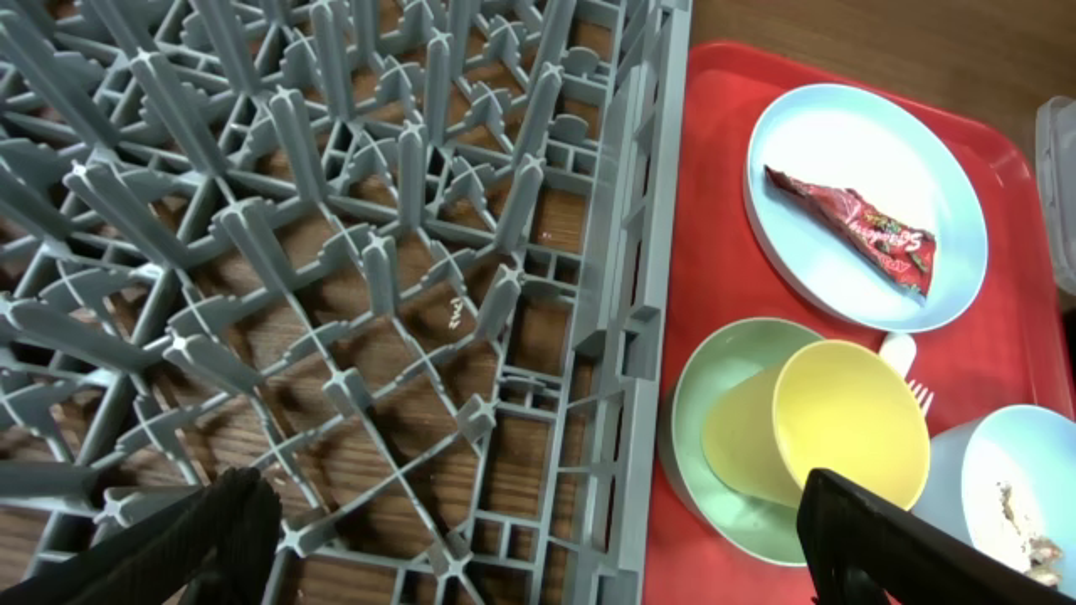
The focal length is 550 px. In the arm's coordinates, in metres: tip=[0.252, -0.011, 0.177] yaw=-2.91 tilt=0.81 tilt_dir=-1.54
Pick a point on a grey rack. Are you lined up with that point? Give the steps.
Grey rack: pixel (155, 99)
Where the gripper would land, going straight down: (457, 494)
Offset right in the picture ≈ -0.138 m
Offset up in the picture ≈ 0.154 m
Picture right, in the arm's axes = (cos(yaw), sin(yaw)) = (cos(-2.91), sin(-2.91)) = (-0.973, -0.230)
Picture up, in the arm's axes = (-sin(yaw), cos(yaw)) = (0.230, -0.973)
Move = offset right · picture right + offset up · picture up = -0.138 · (-0.973, -0.230) + 0.154 · (0.230, -0.973) = (0.170, -0.118) m
Goal = tip + move = (0.252, -0.011) + (0.170, -0.118) = (0.422, -0.129) m
Distance to move = √(0.170² + (-0.118)²) = 0.207 m
Lined up (within 0.02 m)? 0.207 ≥ 0.02, so no
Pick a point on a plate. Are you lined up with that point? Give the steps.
Plate: pixel (834, 135)
Where the gripper would land, going straight down: (457, 494)
Offset right in the picture ≈ 0.258 m
Offset up in the picture ≈ 0.248 m
Picture right, in the arm's axes = (cos(yaw), sin(yaw)) = (cos(-2.91), sin(-2.91)) = (-0.973, -0.230)
Picture up, in the arm's axes = (-sin(yaw), cos(yaw)) = (0.230, -0.973)
Move = offset right · picture right + offset up · picture up = 0.258 · (-0.973, -0.230) + 0.248 · (0.230, -0.973) = (-0.194, -0.301) m
Goal = tip + move = (0.252, -0.011) + (-0.194, -0.301) = (0.058, -0.312) m
Distance to move = √((-0.194)² + (-0.301)²) = 0.358 m
Lined up (within 0.02 m)? 0.358 ≥ 0.02, so no
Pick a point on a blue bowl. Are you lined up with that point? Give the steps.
Blue bowl: pixel (1033, 434)
Where the gripper would land, going straight down: (457, 494)
Offset right in the picture ≈ 0.337 m
Offset up in the picture ≈ 0.036 m
Picture right, in the arm's axes = (cos(yaw), sin(yaw)) = (cos(-2.91), sin(-2.91)) = (-0.973, -0.230)
Picture up, in the arm's axes = (-sin(yaw), cos(yaw)) = (0.230, -0.973)
Move = offset right · picture right + offset up · picture up = 0.337 · (-0.973, -0.230) + 0.036 · (0.230, -0.973) = (-0.320, -0.113) m
Goal = tip + move = (0.252, -0.011) + (-0.320, -0.113) = (-0.068, -0.124) m
Distance to move = √((-0.320)² + (-0.113)²) = 0.339 m
Lined up (within 0.02 m)? 0.339 ≥ 0.02, so no
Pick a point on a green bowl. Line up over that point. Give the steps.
Green bowl: pixel (752, 345)
Where the gripper would land, going straight down: (457, 494)
Offset right in the picture ≈ 0.156 m
Offset up in the picture ≈ 0.079 m
Picture right, in the arm's axes = (cos(yaw), sin(yaw)) = (cos(-2.91), sin(-2.91)) = (-0.973, -0.230)
Picture up, in the arm's axes = (-sin(yaw), cos(yaw)) = (0.230, -0.973)
Move = offset right · picture right + offset up · picture up = 0.156 · (-0.973, -0.230) + 0.079 · (0.230, -0.973) = (-0.134, -0.113) m
Goal = tip + move = (0.252, -0.011) + (-0.134, -0.113) = (0.118, -0.124) m
Distance to move = √((-0.134)² + (-0.113)²) = 0.175 m
Lined up already (within 0.02 m)? 0.175 ≥ 0.02, so no
